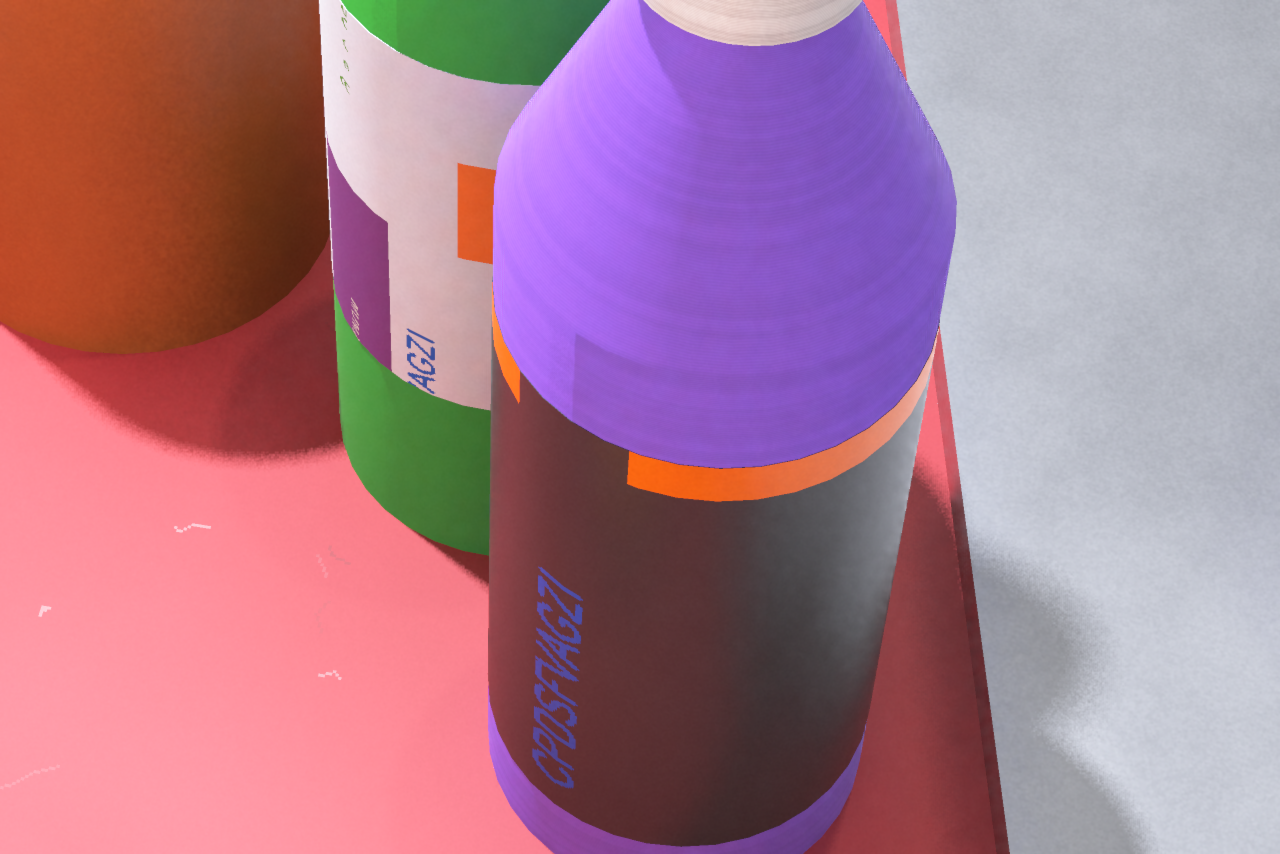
In this picture, how far from the camera is the point at (975, 67)? Answer: around 61cm
Where along the depth axis is the point at (321, 160), counting from the camera? Answer: around 58cm
Does the point at (961, 173) sit beyond the 48cm mark from the camera? (Y/N) Answer: Y
The point at (302, 185) — depth? Answer: around 57cm
